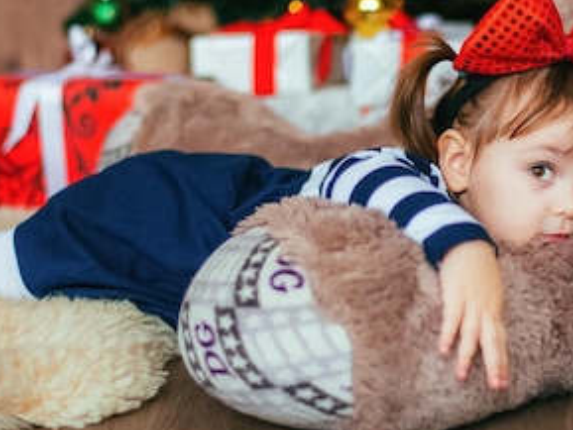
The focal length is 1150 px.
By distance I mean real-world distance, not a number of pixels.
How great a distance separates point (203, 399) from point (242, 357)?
164 mm

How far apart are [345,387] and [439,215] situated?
0.17 metres

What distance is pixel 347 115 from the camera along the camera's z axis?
2012 millimetres

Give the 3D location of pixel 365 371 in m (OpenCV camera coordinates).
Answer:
(0.06, 0.13, 0.93)

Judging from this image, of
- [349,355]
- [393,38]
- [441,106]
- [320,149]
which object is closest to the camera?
[349,355]

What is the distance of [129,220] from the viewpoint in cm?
125

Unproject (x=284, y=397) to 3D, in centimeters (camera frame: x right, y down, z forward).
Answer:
(0, 15, 96)

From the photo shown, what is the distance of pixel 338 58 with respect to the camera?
7.08 ft

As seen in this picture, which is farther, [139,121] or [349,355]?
[139,121]

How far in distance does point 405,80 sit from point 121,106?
79cm

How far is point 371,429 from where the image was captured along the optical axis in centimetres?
95

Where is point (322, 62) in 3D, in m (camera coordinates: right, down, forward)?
(0.07, -0.28, 2.11)

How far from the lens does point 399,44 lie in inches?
78.3

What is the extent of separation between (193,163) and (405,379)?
46 centimetres

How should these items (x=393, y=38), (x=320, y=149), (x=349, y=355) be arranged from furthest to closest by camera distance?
(x=393, y=38), (x=320, y=149), (x=349, y=355)

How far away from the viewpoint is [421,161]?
1143 mm

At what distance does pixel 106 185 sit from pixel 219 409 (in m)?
0.32

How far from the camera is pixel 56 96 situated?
192 cm

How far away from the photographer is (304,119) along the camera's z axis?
1.97m

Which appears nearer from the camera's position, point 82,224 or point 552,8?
point 552,8

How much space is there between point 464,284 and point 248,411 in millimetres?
218

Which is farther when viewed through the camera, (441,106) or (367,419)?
(441,106)

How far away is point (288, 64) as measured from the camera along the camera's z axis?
2.05 m
